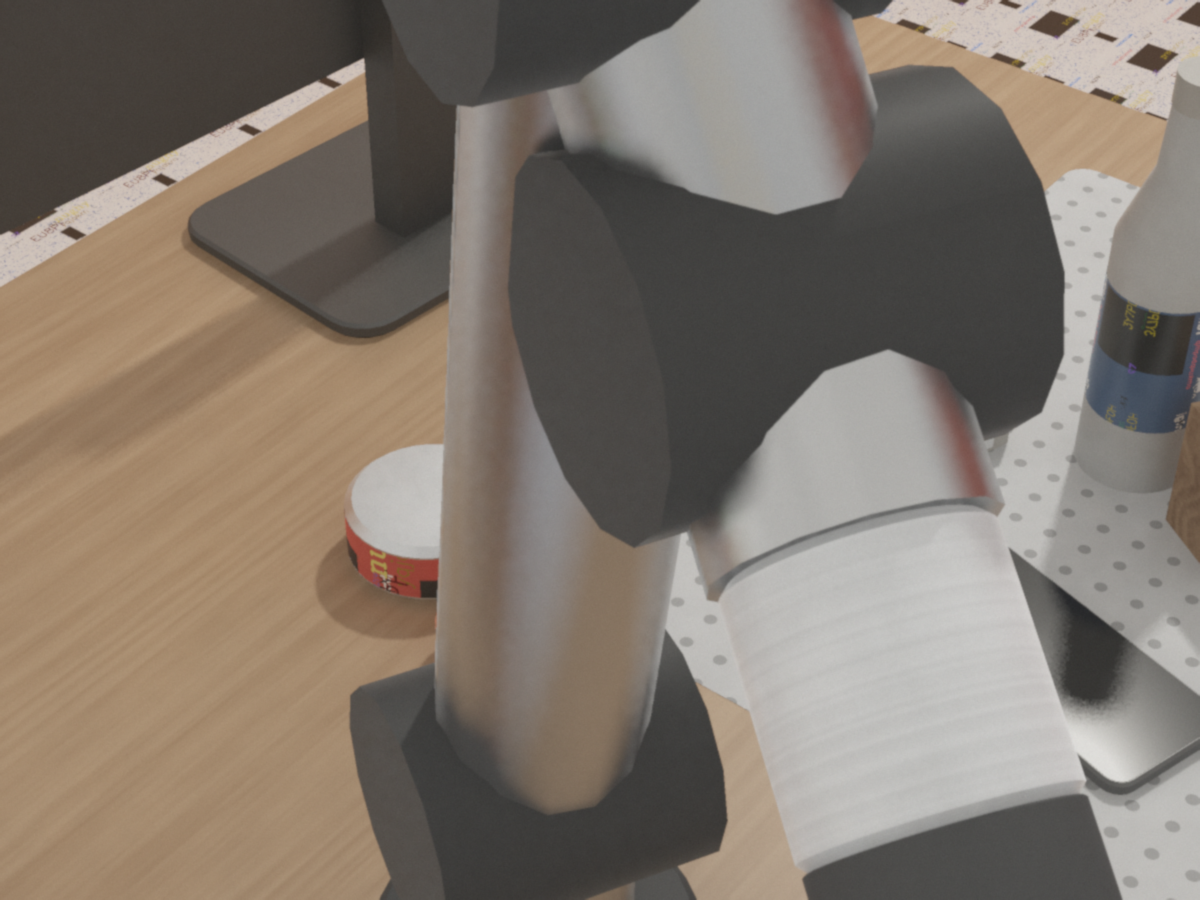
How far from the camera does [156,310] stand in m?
1.276

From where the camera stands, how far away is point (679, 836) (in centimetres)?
81.6

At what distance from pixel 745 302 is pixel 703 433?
32mm

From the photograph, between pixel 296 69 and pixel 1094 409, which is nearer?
pixel 1094 409

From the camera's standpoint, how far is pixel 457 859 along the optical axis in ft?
2.553

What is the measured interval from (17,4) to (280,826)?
0.411 metres

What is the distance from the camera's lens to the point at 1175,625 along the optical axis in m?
1.083

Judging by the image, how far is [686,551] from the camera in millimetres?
1122

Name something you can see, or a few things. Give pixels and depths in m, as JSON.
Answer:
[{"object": "monitor", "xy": [209, 74], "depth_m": 1.180}]

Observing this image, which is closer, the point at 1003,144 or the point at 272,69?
the point at 1003,144

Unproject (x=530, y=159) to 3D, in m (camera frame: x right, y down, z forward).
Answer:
(-0.017, -0.073, 0.561)

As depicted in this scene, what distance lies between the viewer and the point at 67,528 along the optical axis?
44.59 inches

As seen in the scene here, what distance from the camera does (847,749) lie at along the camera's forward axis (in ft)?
1.704

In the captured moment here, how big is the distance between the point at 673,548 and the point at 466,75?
237mm

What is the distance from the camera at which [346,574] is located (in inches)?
43.61

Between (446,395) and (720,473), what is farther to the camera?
(446,395)

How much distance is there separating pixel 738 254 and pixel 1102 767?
0.546 m

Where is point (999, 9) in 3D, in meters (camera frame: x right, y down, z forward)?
(0.602, -0.664, 3.376)
